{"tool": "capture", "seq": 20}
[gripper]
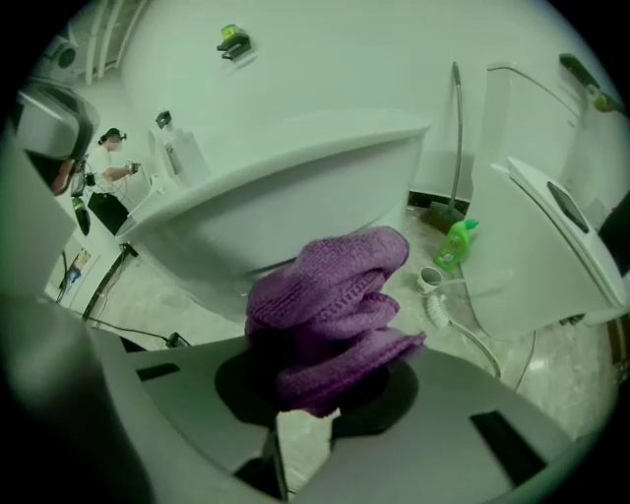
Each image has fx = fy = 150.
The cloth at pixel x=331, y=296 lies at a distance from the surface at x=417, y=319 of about 54.3 cm.
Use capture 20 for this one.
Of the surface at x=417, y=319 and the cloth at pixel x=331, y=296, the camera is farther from the surface at x=417, y=319.
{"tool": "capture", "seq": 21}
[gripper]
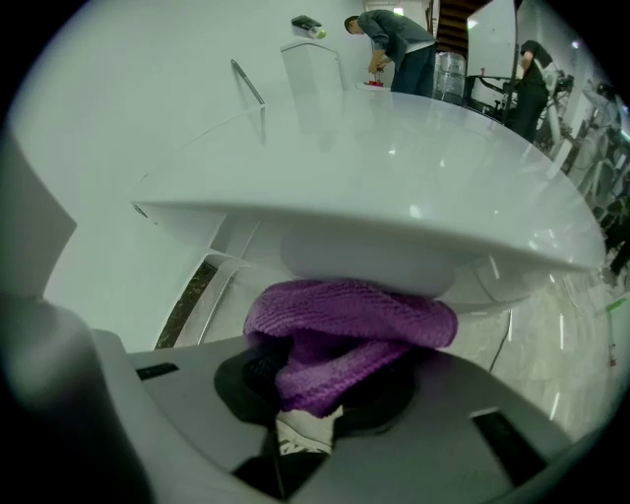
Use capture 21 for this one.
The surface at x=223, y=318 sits 51.0 cm from the camera.
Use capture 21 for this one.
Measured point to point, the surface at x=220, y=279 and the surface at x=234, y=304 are 17.5 cm apart.
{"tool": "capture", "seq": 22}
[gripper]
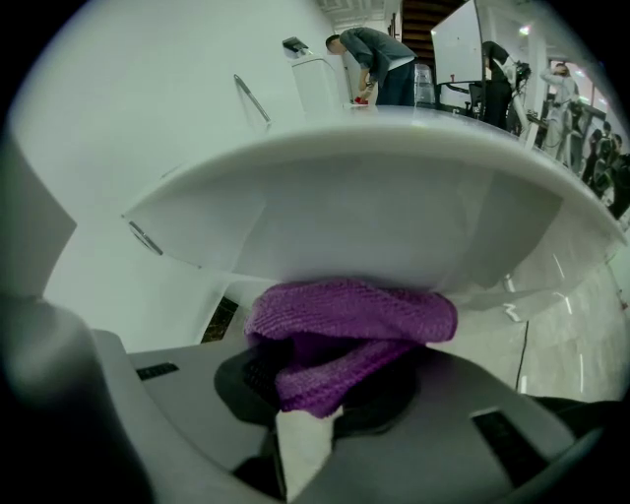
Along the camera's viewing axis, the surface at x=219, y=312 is 47.3 cm out.
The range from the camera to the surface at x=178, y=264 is 35.5 cm.
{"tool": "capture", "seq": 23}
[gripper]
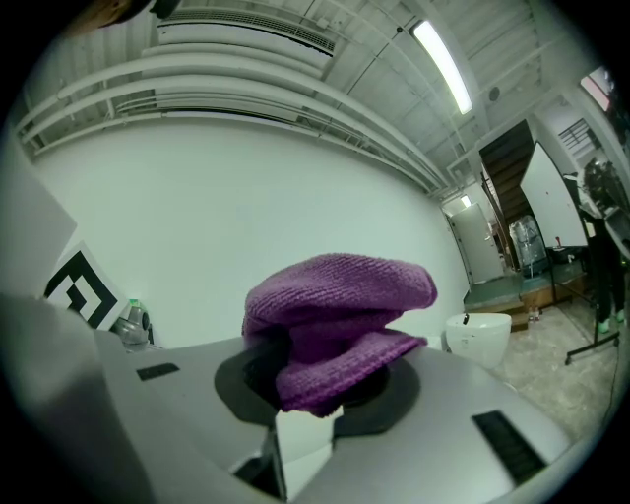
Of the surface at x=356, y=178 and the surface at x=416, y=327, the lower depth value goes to the surface at x=416, y=327.
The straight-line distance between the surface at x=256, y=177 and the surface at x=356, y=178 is 102.7 cm.
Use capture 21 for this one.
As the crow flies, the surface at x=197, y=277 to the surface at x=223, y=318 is 23.3 cm.
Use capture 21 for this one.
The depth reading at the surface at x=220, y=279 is 62.0 cm.
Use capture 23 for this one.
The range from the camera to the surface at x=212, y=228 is 66.2 cm.
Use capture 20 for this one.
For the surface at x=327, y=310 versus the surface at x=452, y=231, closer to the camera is the surface at x=327, y=310.
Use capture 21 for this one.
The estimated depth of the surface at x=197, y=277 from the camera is 56.0 cm.
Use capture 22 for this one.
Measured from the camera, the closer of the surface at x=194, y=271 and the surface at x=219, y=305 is the surface at x=194, y=271.
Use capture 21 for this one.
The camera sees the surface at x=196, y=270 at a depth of 55.3 cm.
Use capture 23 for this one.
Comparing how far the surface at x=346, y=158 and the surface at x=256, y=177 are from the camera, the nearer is the surface at x=256, y=177.
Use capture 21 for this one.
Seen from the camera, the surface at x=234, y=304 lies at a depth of 53.4 cm.
